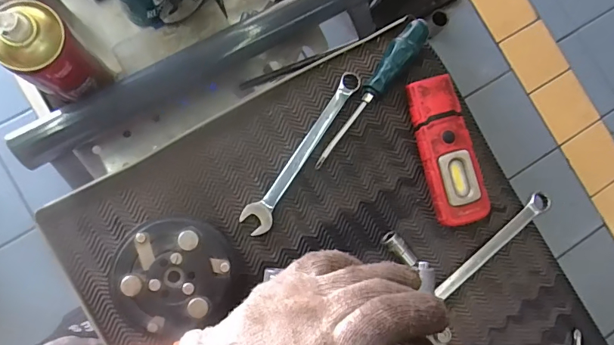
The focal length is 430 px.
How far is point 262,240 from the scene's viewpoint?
0.443 m

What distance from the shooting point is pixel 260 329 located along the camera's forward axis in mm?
242

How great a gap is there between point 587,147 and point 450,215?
4.198ft

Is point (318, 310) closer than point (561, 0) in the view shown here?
Yes

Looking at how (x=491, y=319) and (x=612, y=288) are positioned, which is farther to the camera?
(x=612, y=288)

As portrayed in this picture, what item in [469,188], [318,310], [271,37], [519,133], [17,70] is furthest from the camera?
[519,133]

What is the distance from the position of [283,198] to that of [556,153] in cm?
124.4

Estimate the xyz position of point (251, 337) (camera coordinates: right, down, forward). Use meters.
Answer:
(-0.031, 0.093, 0.240)

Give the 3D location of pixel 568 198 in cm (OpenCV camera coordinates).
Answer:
(83.5, 8.3, 136.2)

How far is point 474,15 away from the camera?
1345mm

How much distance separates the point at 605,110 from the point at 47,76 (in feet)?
5.279

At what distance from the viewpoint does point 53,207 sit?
41.3cm

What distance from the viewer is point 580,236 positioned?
54.20 inches

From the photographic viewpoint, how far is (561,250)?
1.362 meters

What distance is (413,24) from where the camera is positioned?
0.459 m

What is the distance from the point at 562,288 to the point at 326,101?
343 mm

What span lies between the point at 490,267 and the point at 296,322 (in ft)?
1.055

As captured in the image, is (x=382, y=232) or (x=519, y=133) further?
(x=519, y=133)

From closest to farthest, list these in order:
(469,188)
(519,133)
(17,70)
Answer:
(17,70)
(469,188)
(519,133)

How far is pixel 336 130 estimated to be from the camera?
1.493 feet

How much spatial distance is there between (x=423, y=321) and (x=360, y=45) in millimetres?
335

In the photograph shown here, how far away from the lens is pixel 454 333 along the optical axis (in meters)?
0.465

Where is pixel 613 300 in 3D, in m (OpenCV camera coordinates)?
(1.000, 0.418, 1.390)
